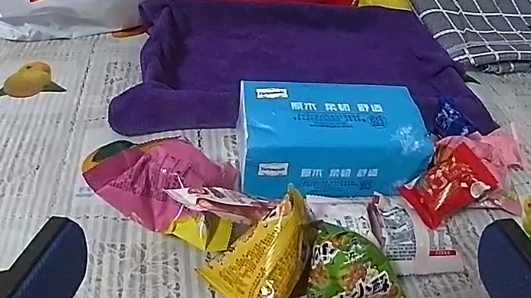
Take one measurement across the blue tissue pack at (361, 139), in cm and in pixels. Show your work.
Actual size ≈ 15.6 cm
Endpoints: (239, 139), (431, 139)
Apparent size = 431 − 239 = 192 px
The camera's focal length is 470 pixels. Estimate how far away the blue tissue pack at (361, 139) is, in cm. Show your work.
Depth = focal length × actual size ÷ apparent size = 470 × 15.6 ÷ 192 = 38.2 cm
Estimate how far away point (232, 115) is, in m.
0.439
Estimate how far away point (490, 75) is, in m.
0.588
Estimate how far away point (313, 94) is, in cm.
40.4
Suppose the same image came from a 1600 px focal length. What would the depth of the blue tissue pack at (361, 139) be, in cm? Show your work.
Depth = focal length × actual size ÷ apparent size = 1600 × 15.6 ÷ 192 = 130.0 cm
